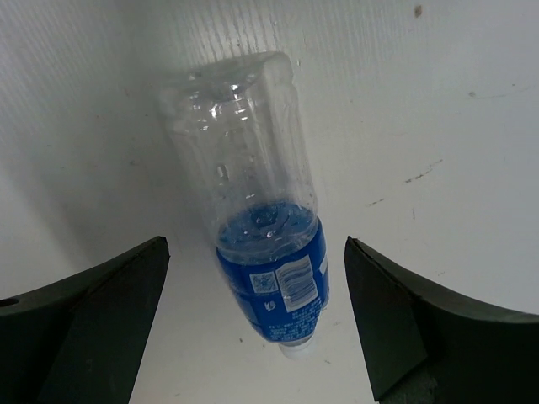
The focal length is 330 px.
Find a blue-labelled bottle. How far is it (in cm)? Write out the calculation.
Pixel: (231, 114)
Opposite edges: (220, 61), (276, 342)
Apparent size = √((276 - 220)² + (342 - 61)²) = 287 px
Real size ≈ 17.0 cm
Distance = focal length · real size / apparent size = 330 · 17.0 / 287 = 19.5 cm
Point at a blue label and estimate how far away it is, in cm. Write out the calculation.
Pixel: (281, 295)
Opposite edges: (237, 301), (327, 274)
Apparent size = √((327 - 237)² + (301 - 274)²) = 94 px
Real size ≈ 5.6 cm
Distance = focal length · real size / apparent size = 330 · 5.6 / 94 = 19.7 cm
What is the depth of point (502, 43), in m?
0.220
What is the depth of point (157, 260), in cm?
13.4
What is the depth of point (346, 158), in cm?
22.8
